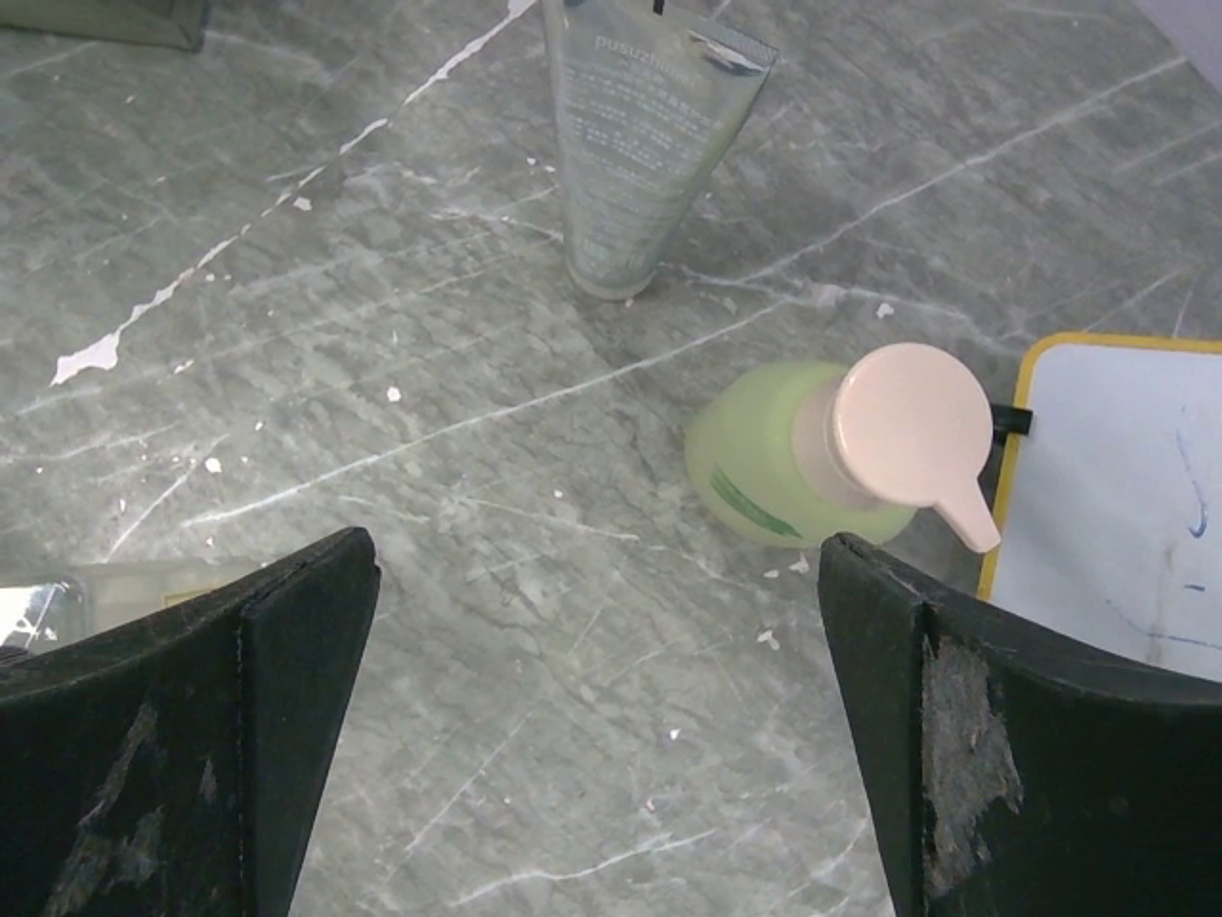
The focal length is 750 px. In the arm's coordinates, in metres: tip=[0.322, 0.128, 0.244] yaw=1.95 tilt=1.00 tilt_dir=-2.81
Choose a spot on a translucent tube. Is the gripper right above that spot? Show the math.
Translucent tube: pixel (631, 153)
Spot straight below the gripper: (582, 541)
Offset right in the image ~ 0.013 m
Offset up in the image ~ 0.137 m
Image right, in the arm's axes = (cos(yaw), sin(yaw)) = (cos(1.95), sin(1.95)) = (-0.370, 0.929)
Image up, in the arm's axes = (-sin(yaw), cos(yaw)) = (-0.929, -0.370)
Move = offset right * image right + offset up * image up = 0.013 * (-0.370, 0.929) + 0.137 * (-0.929, -0.370) = (-0.132, -0.039) m
Goal = tip + move = (0.322, 0.128) + (-0.132, -0.039) = (0.190, 0.089) m
Length of the move = sqrt((-0.132)**2 + (-0.039)**2) = 0.138 m
Lined up (within 0.02 m)? 0.138 >= 0.02, so no
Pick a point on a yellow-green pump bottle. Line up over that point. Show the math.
Yellow-green pump bottle: pixel (783, 459)
Spot straight below the gripper: (582, 541)
Offset right in the image ~ 0.066 m
Offset up in the image ~ 0.028 m
Image right, in the arm's axes = (cos(yaw), sin(yaw)) = (cos(1.95), sin(1.95)) = (-0.370, 0.929)
Image up, in the arm's axes = (-sin(yaw), cos(yaw)) = (-0.929, -0.370)
Move = offset right * image right + offset up * image up = 0.066 * (-0.370, 0.929) + 0.028 * (-0.929, -0.370) = (-0.050, 0.051) m
Goal = tip + move = (0.322, 0.128) + (-0.050, 0.051) = (0.272, 0.179) m
Length of the move = sqrt((-0.050)**2 + 0.051**2) = 0.071 m
Lined up already (within 0.02 m)? 0.071 >= 0.02, so no
